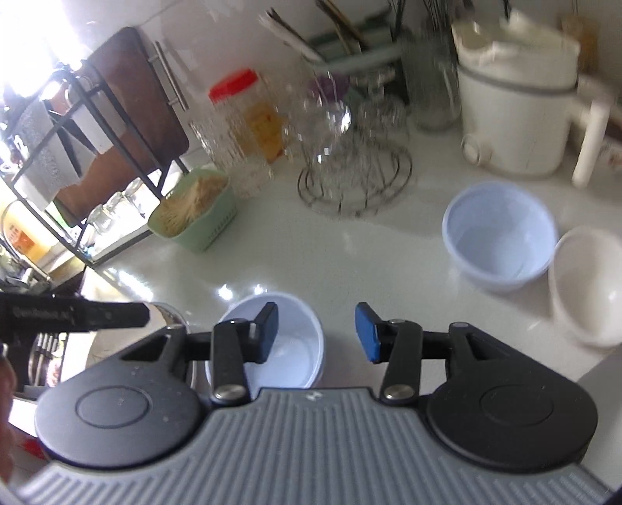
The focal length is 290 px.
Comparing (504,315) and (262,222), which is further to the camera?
(262,222)

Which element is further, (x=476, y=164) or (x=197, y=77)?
(x=197, y=77)

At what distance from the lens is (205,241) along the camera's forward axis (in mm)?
406

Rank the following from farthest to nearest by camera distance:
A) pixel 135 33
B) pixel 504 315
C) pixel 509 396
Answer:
pixel 135 33, pixel 504 315, pixel 509 396

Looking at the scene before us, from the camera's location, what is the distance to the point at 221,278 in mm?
381

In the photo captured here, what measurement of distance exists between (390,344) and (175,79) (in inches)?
21.78

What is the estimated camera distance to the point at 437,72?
339 mm

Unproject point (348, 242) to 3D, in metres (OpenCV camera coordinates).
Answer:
(0.040, 0.000, 0.352)

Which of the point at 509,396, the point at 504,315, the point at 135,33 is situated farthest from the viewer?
the point at 135,33

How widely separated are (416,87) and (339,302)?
1.127 ft

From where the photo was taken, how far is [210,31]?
39.1cm

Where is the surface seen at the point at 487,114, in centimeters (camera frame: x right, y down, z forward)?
(20.9, -15.7, 27.7)

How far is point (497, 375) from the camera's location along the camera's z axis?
54mm

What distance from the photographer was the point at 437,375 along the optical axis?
198 millimetres

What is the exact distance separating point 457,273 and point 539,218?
0.364ft

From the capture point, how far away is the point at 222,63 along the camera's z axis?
1.447 feet

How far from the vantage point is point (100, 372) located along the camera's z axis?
0.052 meters

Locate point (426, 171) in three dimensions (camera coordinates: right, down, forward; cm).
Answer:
(16.1, -10.4, 38.3)

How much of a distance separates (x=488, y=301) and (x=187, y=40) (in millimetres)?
617

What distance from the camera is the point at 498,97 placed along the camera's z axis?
0.245 meters

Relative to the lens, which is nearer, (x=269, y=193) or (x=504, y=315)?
(x=504, y=315)

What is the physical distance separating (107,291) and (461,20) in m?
0.742

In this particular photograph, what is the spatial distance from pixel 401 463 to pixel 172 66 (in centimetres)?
59.9
